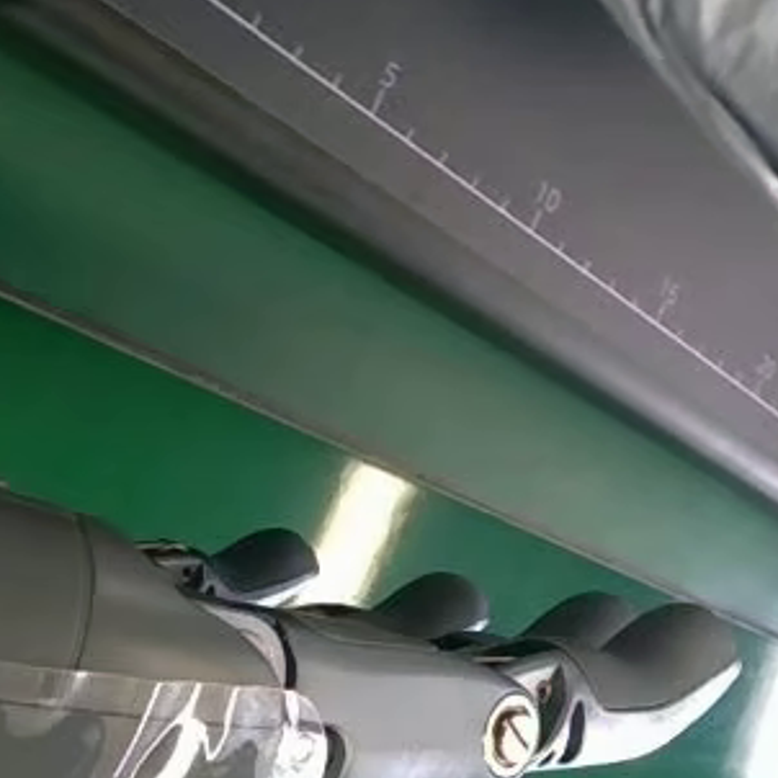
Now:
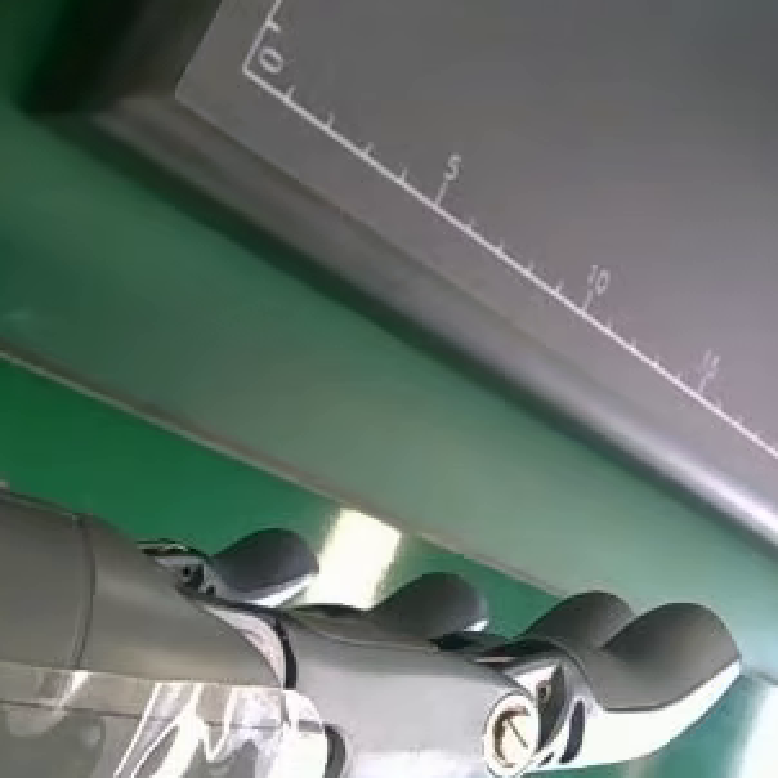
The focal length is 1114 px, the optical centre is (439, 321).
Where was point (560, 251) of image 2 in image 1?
[509, 168]
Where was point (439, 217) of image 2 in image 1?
[375, 126]
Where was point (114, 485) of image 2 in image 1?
[44, 397]
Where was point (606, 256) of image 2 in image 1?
[559, 174]
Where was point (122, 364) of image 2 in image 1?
[49, 273]
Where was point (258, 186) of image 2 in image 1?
[179, 86]
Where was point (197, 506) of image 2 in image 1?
[131, 421]
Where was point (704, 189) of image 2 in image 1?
[664, 109]
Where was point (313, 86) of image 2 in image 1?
out of view
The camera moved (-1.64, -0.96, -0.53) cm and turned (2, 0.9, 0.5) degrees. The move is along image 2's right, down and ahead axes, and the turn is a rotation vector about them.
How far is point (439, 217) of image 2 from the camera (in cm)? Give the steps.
Same point in image 1: (375, 126)
Lens distortion: small
Corrected for the turn = (375, 126) rotated by (-2, -0.9, -0.5) degrees = (356, 166)
Shift in x = 356 − 439 = -83 px
Pixels from centre = 356 − 439 = -83 px
Depth = (focal length × move right − pixels from centre × move ahead) / shift = (1114 × (-1.64) − (-83) × (-0.53)) / (-83) = (-1826.96 − 43.99) / (-83) = -1870.95 / (-83) = 22.5 cm
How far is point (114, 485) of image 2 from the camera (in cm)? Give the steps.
Same point in image 1: (44, 397)
Lens distortion: small
Corrected for the turn = (44, 397) rotated by (-2, -0.9, -0.5) degrees = (24, 440)
Shift in x = 24 − 114 = -90 px
Pixels from centre = 24 − 439 = -415 px
Depth = (focal length × move right − pixels from centre × move ahead) / shift = (1114 × (-1.64) − (-415) × (-0.53)) / (-90) = (-1826.96 − 219.95) / (-90) = -2046.91 / (-90) = 22.7 cm
